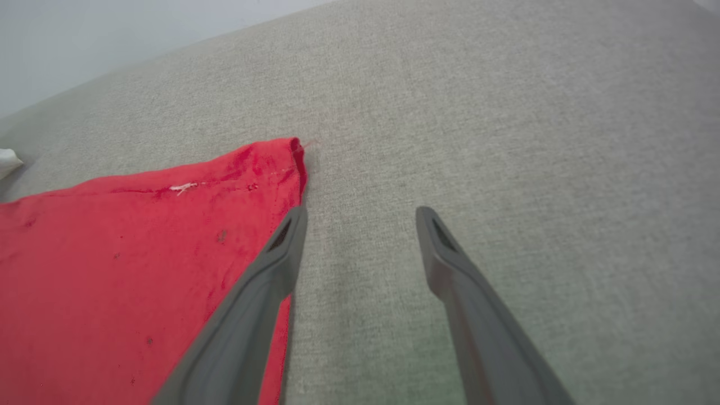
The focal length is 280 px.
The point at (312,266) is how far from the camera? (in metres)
0.135 metres
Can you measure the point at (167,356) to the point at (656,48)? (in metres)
0.335 metres
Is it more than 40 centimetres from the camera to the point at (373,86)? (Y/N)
N
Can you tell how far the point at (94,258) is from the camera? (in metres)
0.162 metres
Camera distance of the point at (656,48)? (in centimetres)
16.6 centimetres
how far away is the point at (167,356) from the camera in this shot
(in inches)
4.9 inches
